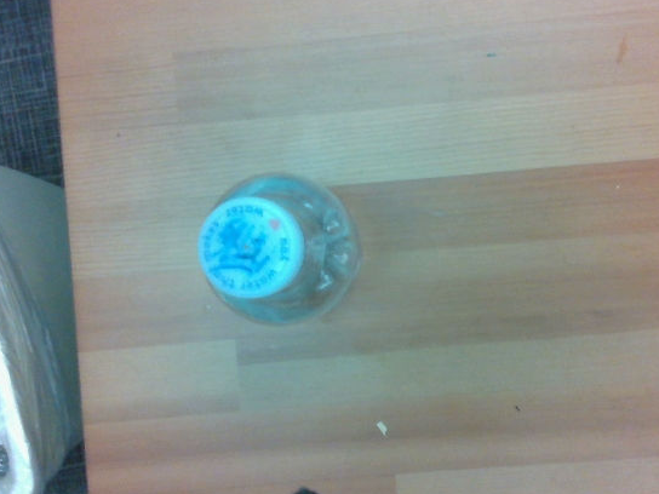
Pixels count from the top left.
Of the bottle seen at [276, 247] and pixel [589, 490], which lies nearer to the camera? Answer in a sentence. The bottle seen at [276, 247] is closer to the camera.
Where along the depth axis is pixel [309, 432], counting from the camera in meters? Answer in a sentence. I'd say 0.441m.
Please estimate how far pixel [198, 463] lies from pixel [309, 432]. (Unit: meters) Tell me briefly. Roughly 0.069m.
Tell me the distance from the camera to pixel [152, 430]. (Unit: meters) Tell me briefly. About 0.446m from the camera.
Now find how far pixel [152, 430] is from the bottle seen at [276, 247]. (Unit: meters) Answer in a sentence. That's roughly 0.249m.
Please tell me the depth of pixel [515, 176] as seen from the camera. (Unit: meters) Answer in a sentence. That's 0.436m.
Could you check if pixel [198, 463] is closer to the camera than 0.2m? no
